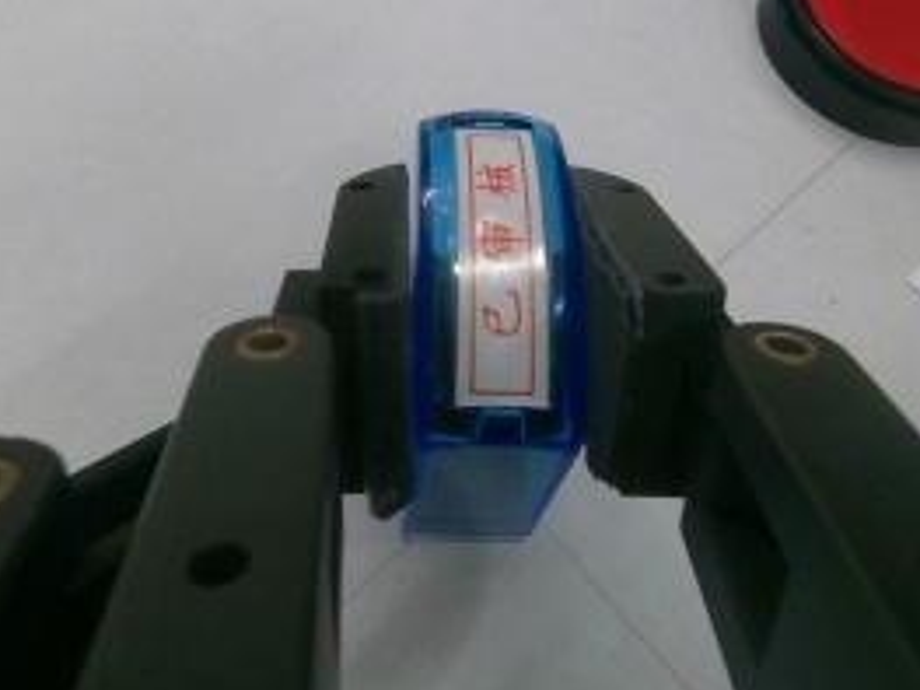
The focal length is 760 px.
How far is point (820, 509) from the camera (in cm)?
5.8
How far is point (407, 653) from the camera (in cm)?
13.2
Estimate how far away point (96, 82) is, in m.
0.178
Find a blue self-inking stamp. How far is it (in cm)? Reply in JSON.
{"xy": [498, 271], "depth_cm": 9.8}
